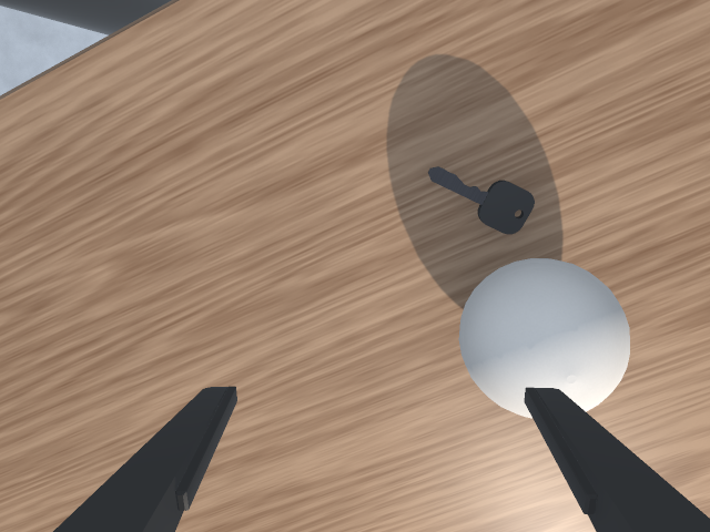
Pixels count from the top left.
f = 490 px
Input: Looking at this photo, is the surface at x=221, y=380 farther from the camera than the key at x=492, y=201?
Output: Yes.
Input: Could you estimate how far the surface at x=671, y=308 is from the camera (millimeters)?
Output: It's about 238 mm away.
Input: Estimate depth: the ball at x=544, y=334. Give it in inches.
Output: Looks like 6.9 in.
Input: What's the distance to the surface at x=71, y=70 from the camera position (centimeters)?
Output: 21.0 cm from the camera.
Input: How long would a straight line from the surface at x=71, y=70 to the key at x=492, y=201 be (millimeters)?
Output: Close to 190 mm.
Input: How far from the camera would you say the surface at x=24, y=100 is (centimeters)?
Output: The surface at x=24, y=100 sits about 21.4 cm away.
